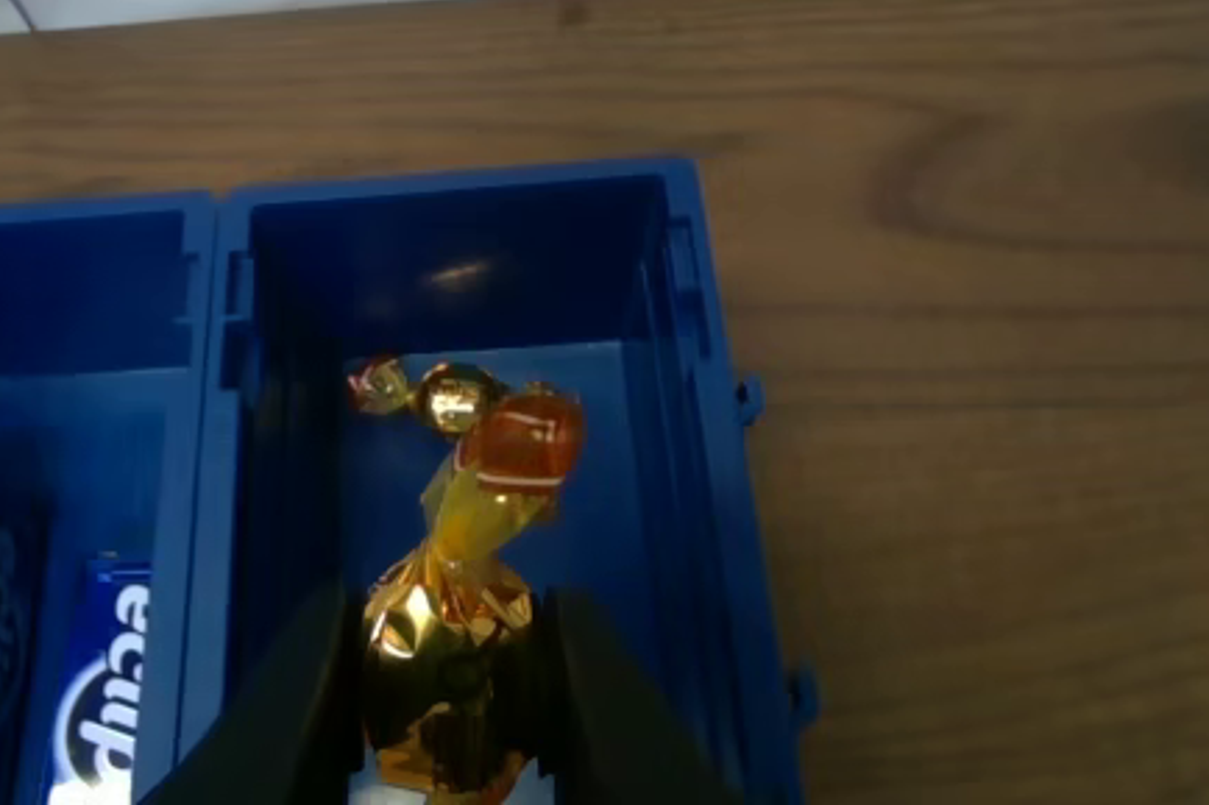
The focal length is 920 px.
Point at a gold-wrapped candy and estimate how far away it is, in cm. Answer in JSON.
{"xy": [449, 608], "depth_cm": 8.4}
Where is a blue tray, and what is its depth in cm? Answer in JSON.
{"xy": [527, 271], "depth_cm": 21.9}
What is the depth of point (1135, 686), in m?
0.217
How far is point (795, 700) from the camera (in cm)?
14.7
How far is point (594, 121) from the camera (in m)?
0.295
